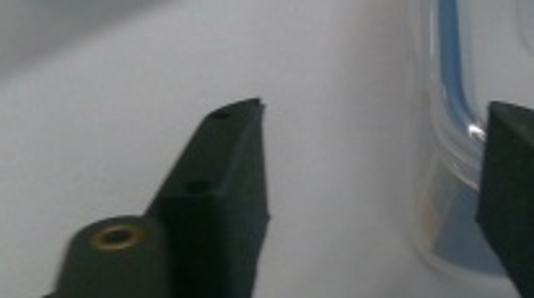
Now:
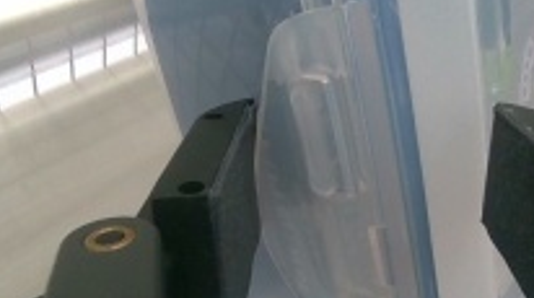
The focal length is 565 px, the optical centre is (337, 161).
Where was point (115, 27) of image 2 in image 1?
out of view
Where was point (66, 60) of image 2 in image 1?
out of view
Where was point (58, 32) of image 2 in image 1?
out of view
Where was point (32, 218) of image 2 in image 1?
out of view
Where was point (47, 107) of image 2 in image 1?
out of view
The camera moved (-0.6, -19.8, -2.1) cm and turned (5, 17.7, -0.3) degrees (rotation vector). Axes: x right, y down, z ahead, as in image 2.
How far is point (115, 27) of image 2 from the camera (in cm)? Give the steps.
Same point in image 1: out of view, so can't triangulate
Depth ≈ 43.7 cm
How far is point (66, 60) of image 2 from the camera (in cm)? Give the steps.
Same point in image 1: out of view, so can't triangulate
Depth ≈ 39.7 cm
